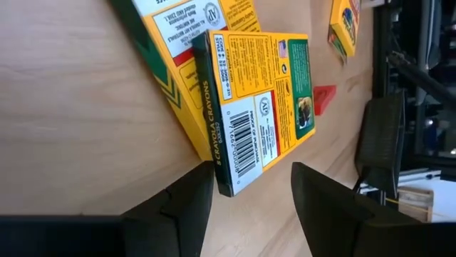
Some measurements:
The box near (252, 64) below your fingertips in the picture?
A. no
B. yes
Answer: A
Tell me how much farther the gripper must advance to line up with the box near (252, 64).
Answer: 1.3 cm
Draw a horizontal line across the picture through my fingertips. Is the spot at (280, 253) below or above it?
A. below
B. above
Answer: A
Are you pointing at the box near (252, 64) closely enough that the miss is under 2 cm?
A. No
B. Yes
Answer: A
